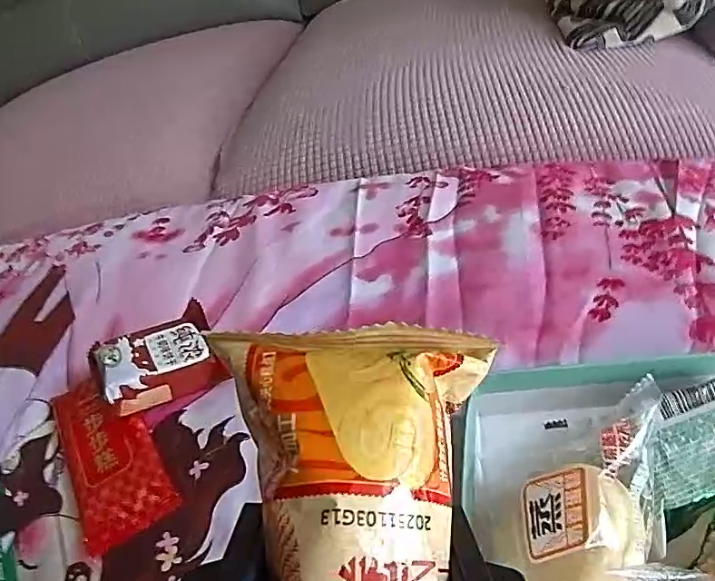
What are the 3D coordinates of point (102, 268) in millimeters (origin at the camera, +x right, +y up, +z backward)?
(-199, 22, -408)

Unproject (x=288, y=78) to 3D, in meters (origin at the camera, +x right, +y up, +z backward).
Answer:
(-0.077, 0.247, -0.610)

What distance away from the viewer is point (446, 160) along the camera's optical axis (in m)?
0.435

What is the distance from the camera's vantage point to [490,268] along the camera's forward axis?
0.323m

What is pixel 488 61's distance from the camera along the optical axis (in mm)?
497

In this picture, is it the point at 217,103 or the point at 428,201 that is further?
the point at 217,103

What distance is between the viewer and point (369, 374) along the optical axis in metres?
0.102

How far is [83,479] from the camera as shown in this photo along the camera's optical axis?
0.267 meters

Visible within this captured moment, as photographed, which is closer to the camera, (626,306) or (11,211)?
(626,306)

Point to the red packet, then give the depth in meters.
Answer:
(118,477), 0.266 meters

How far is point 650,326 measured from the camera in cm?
27.1

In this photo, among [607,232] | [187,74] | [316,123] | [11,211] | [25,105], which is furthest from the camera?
[25,105]

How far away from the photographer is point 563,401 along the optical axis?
0.242 metres

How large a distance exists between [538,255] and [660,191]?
0.389 feet

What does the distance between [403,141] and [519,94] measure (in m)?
0.112

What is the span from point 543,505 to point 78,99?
2.914 ft

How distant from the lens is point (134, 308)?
0.363 metres
